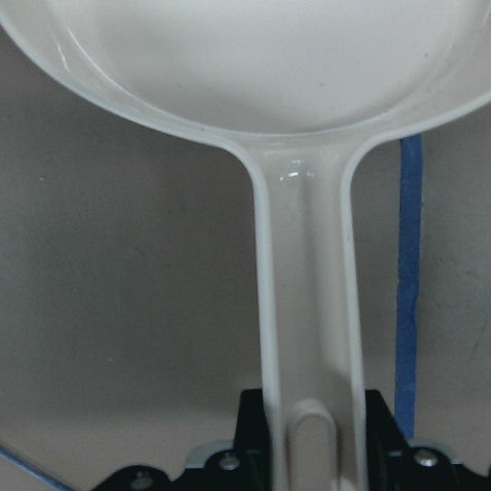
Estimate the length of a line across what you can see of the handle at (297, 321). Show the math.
Real size ≈ 2.9 cm
Edges: (260, 322), (358, 320)
Size in pixels = √((358 - 260)² + (322 - 320)²) = 98 px
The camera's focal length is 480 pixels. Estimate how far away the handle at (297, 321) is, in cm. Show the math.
Depth = focal length · real size / size in pixels = 480 · 2.9 / 98 = 14.2 cm
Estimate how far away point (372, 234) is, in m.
0.222
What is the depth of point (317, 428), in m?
0.142
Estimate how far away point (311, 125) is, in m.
0.200
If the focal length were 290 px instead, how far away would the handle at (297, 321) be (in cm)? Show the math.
Depth = focal length · real size / size in pixels = 290 · 2.9 / 98 = 8.6 cm
